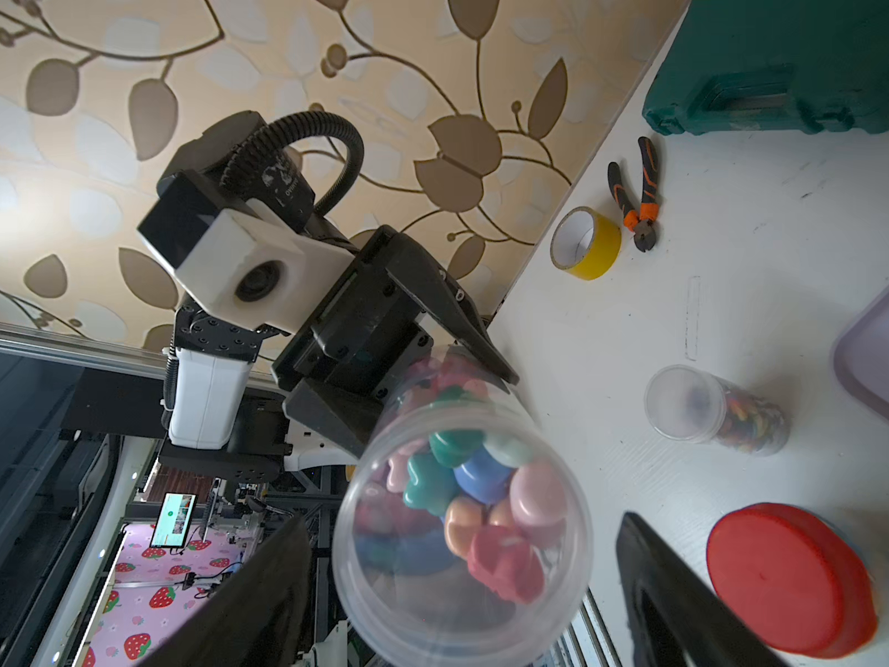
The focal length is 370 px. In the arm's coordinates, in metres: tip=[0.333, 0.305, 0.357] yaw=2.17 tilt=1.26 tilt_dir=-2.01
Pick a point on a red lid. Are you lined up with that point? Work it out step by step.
Red lid: at (790, 580)
Where the gripper would land, going straight down: (806, 545)
Gap right in the picture ≈ -0.013 m
Gap up in the picture ≈ -0.015 m
Picture right, in the arm's axes = (cos(yaw), sin(yaw)) = (cos(2.17), sin(2.17)) = (-0.564, 0.826)
Picture up, in the arm's axes = (-sin(yaw), cos(yaw)) = (-0.826, -0.564)
Move = gap right · picture right + gap up · picture up = -0.013 · (-0.564, 0.826) + (-0.015) · (-0.826, -0.564) = (0.020, -0.002) m
Goal = tip + move = (0.333, 0.305) + (0.020, -0.002) = (0.353, 0.303) m
Distance to move = √(0.020² + (-0.002)²) = 0.02010 m
Lined up (within 0.02 m)? 0.02010 ≥ 0.02, so no
